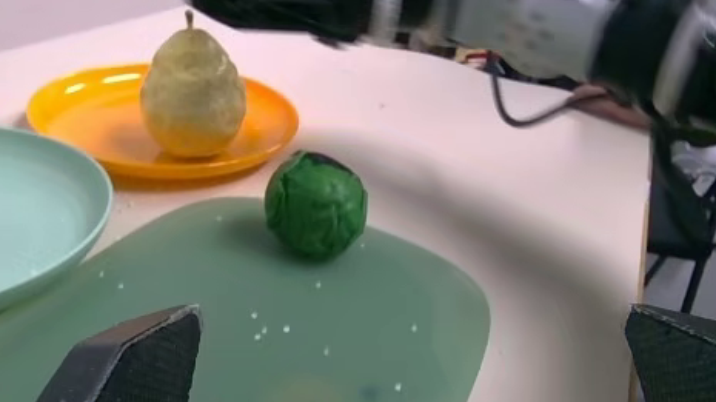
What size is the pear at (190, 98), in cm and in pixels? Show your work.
Physical span ~ 7.4 cm
Endpoints: (158, 142), (225, 53)
Span in the image = sqrt((225 - 158)**2 + (142 - 53)**2) = 111 px
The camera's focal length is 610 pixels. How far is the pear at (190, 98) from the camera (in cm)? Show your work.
Distance from the camera = focal length * physical span / span in the image = 610 * 7.4 / 111 = 40.7 cm
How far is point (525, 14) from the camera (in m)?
0.334
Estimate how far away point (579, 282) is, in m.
0.377
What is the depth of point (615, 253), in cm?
41.3
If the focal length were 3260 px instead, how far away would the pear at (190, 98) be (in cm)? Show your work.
Distance from the camera = focal length * physical span / span in the image = 3260 * 7.4 / 111 = 217.3 cm
